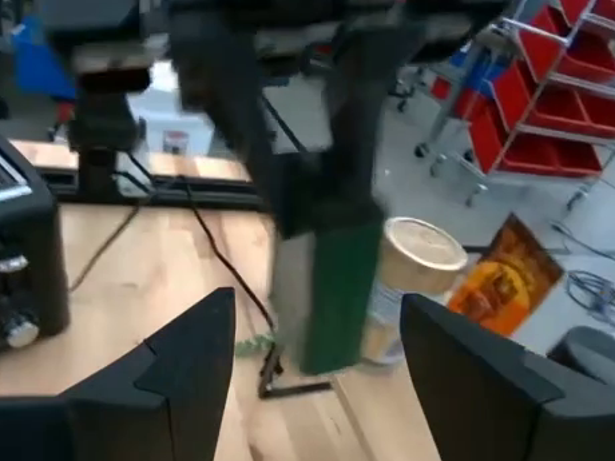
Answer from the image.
Please tell me the depth of the orange packet seen at (507, 281) as seen from the camera. Give it in meters. Just the number.
0.35
which of the point at (405, 146) and the point at (246, 290) does the camera see from farther away
point at (405, 146)
does the point at (604, 202) exceed 2.6 meters in distance from the camera
yes
distance from the orange packet seen at (507, 281) to the point at (405, 146)? Give it in meters. Just the number.
3.46
Say the depth of the point at (39, 111). Give it in meters. Just the number.
2.24
